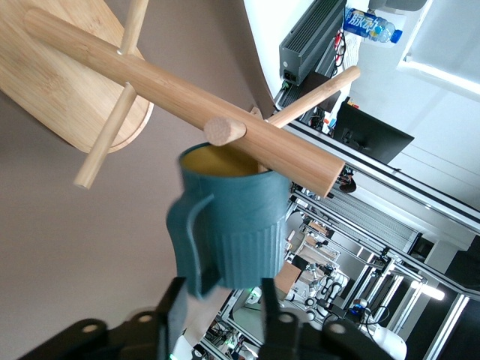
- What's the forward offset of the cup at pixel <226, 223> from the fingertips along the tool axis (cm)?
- 1.6 centimeters
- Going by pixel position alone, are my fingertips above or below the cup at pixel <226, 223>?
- Below
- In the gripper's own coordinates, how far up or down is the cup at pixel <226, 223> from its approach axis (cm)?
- 3.7 centimeters up
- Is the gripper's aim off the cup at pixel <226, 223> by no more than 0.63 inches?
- No
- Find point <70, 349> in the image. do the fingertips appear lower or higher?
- Higher
